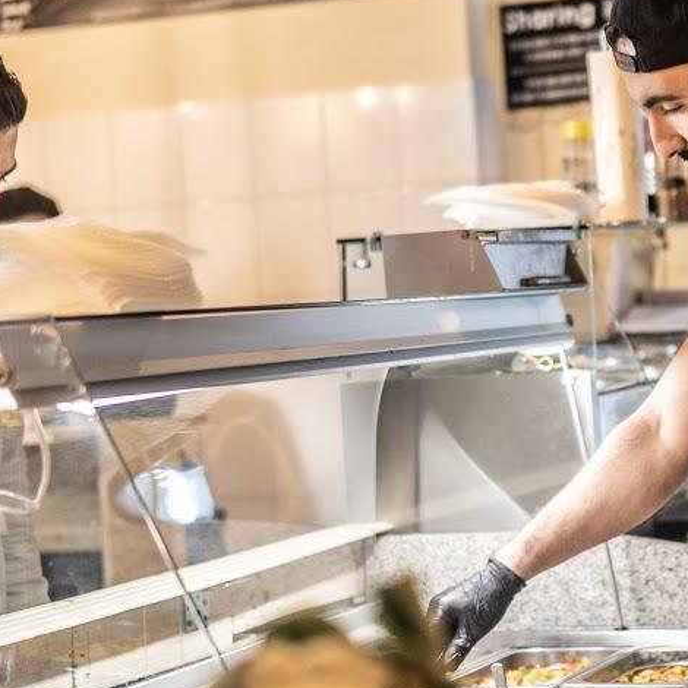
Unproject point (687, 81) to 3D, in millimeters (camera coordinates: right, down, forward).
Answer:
(502, -386, 3080)

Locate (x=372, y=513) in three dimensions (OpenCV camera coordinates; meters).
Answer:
(0.05, 0.28, 3.55)

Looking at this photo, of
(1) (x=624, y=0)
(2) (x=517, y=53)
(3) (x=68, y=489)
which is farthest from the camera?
(2) (x=517, y=53)

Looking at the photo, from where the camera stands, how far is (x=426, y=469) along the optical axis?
3580mm

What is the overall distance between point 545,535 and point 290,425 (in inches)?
20.2

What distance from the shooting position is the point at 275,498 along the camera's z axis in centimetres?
316

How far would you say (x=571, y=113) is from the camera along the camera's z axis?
6.54 meters

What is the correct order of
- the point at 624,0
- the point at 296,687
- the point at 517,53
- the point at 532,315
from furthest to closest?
the point at 517,53 > the point at 532,315 > the point at 624,0 > the point at 296,687

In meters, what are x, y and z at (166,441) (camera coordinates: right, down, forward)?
(-0.21, 0.11, 2.46)

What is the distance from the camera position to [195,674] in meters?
2.77

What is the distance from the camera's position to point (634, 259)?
21.2 ft

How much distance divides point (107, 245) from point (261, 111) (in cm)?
423

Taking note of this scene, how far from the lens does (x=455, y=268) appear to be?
12.1 feet

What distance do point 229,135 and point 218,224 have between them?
0.29 meters

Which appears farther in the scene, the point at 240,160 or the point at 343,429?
the point at 240,160

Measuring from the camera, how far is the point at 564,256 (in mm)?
3785

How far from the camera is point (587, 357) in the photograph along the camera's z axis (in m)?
3.81

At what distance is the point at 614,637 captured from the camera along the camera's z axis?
349cm

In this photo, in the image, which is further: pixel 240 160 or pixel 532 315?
pixel 240 160

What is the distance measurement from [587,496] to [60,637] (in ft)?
3.32

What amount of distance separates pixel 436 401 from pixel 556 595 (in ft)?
1.56

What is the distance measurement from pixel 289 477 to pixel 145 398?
0.87 metres

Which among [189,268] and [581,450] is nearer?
[189,268]
